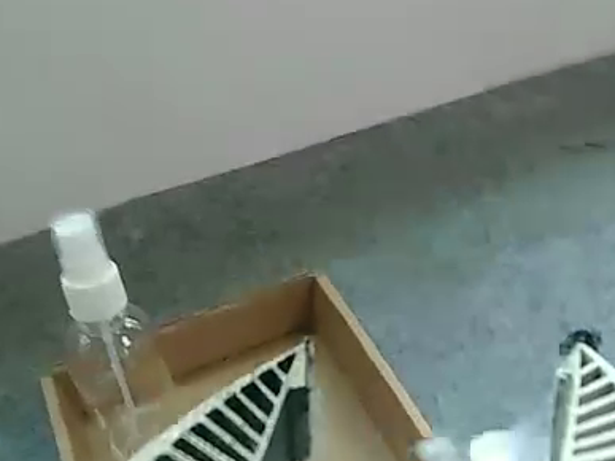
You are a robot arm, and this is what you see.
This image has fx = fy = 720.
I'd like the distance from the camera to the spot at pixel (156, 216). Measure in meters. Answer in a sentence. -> The estimated depth of the spot at pixel (156, 216) from the camera is 0.490 m.
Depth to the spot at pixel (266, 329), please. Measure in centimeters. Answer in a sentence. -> The range from the camera to the spot at pixel (266, 329) is 39.9 cm.
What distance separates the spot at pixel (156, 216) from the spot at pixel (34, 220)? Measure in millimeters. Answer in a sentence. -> Going straight from the spot at pixel (156, 216) to the spot at pixel (34, 220) covers 77 mm.
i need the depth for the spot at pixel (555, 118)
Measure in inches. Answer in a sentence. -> Along the camera's viewing axis, the spot at pixel (555, 118) is 22.2 in out.
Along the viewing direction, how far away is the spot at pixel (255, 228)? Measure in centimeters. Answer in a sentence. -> The spot at pixel (255, 228) is at a depth of 48.1 cm.
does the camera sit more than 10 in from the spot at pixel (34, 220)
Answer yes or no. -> yes
